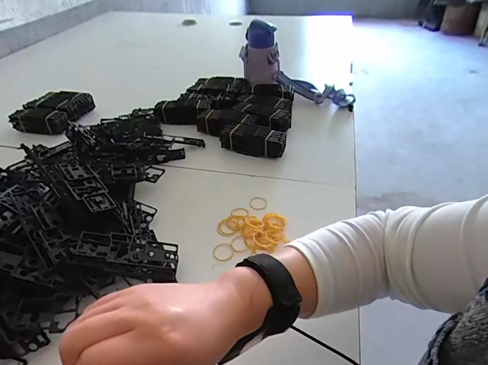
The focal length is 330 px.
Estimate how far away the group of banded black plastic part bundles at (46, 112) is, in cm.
79.7
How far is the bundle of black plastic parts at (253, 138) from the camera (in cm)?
66.6
